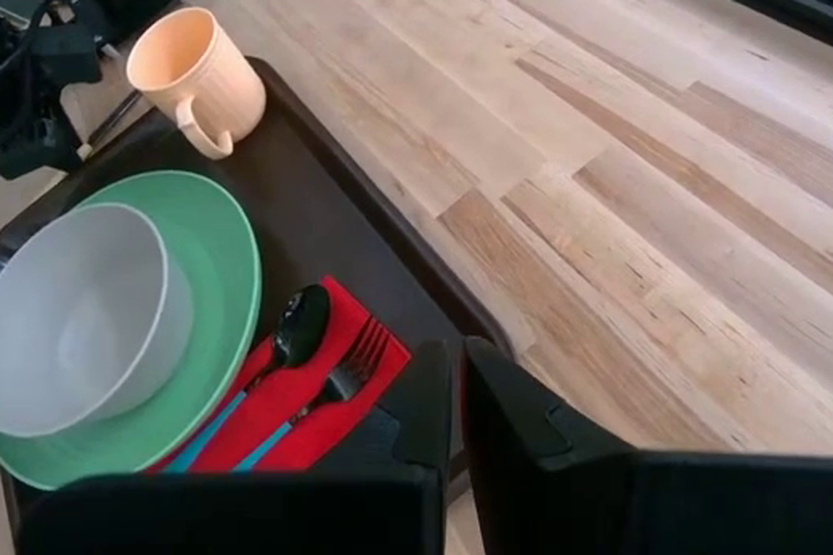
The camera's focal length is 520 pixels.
Distance, the peach-coloured cup at (190, 97) to the spoon at (304, 318)?
(A) 5.3 inches
(B) 8.0 inches
(C) 3.6 inches
=> (B)
Which of the spoon at (304, 318) and the peach-coloured cup is at the greater distance from the camera?
(A) the peach-coloured cup
(B) the spoon
=> (A)
How wide must the gripper open to fit around the peach-coloured cup?
(A) 1.5 inches
(B) 3.1 inches
=> (B)
